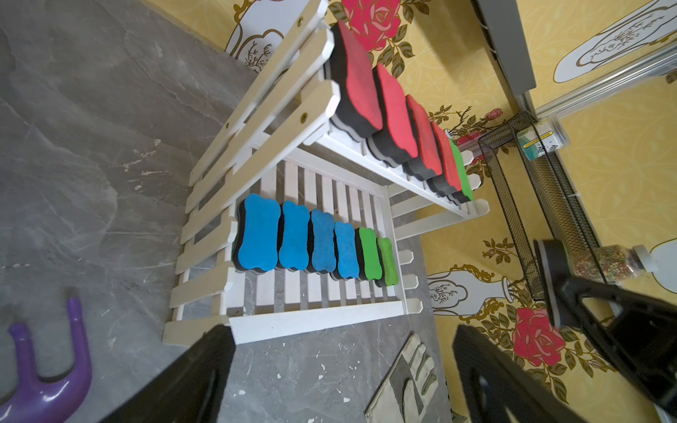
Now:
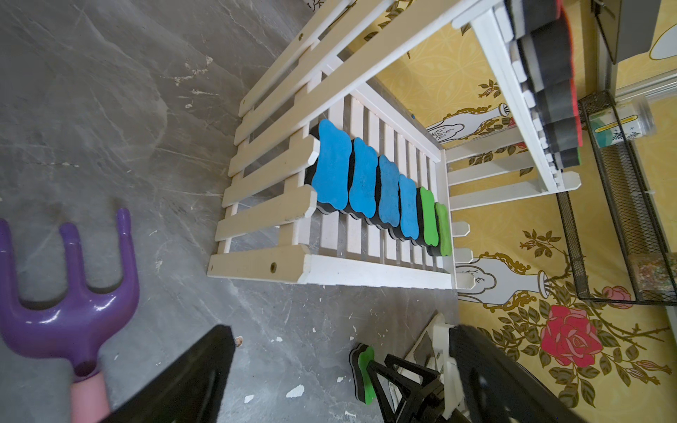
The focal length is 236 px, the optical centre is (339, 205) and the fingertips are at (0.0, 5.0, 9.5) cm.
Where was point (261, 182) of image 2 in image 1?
[203, 252]
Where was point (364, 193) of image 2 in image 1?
[295, 249]
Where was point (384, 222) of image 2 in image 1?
[319, 270]
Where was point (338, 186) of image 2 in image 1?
[267, 249]
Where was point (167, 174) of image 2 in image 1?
[118, 254]
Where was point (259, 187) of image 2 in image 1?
[204, 255]
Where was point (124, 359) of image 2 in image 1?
out of view
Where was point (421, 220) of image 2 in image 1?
[361, 258]
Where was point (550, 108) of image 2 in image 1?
[417, 173]
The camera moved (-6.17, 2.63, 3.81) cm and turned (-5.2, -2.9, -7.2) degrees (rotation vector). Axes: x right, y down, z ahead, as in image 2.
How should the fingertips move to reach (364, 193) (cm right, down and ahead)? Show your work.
Same point in image 1: (295, 249)
Lens distortion: small
With the camera's turn undone = (295, 249) rotated by (5.2, 2.9, 7.2) degrees = (304, 222)
Parallax in x = 304 - 364 = -60 px
Pixels from centre = 304 - 339 = -35 px
Depth = (focal length * move right - pixels from centre * move ahead) / parallax = (236 * (-6.17) - (-35) * 3.81) / (-60) = (-1456.12 - (-133.35)) / (-60) = -1322.77 / (-60) = 22.0 cm
Right of the camera = (x - centre x) * depth / focal length = (364 - 339) * 22.0 / 236 = 2.3 cm
Down from the camera = (y - centre y) * depth / focal length = (193 - 205) * 22.0 / 236 = -1.1 cm
Offset = (right, down, depth) - fingertips = (2.3, -1.1, 22.0) - (0.0, 5.0, 9.5) = (2.3, -6.1, 12.5) cm
Would closing now pinch that exact spot? no
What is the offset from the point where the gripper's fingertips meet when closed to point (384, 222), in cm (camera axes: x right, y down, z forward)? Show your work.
Same point in image 1: (319, 270)
Lens distortion: small
With the camera's turn undone = (319, 270) rotated by (5.2, 2.9, 7.2) degrees = (325, 245)
Parallax in x = 325 - 384 = -59 px
Pixels from centre = 325 - 339 = -14 px
Depth = (focal length * move right - pixels from centre * move ahead) / parallax = (236 * (-6.17) - (-14) * 3.81) / (-59) = (-1456.12 - (-53.34)) / (-59) = -1402.78 / (-59) = 23.8 cm
Right of the camera = (x - centre x) * depth / focal length = (384 - 339) * 23.8 / 236 = 4.5 cm
Down from the camera = (y - centre y) * depth / focal length = (222 - 205) * 23.8 / 236 = 1.7 cm
Offset = (right, down, depth) - fingertips = (4.5, 1.7, 23.8) - (0.0, 5.0, 9.5) = (4.5, -3.3, 14.3) cm
Would closing now pinch that exact spot? no
